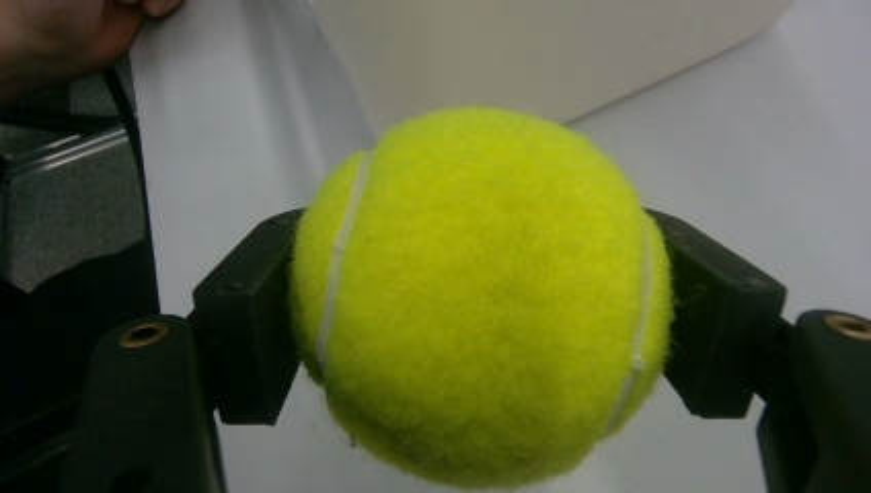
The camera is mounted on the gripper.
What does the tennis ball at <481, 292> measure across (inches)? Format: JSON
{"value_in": 2.3}

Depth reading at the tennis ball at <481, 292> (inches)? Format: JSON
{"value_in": 2.5}

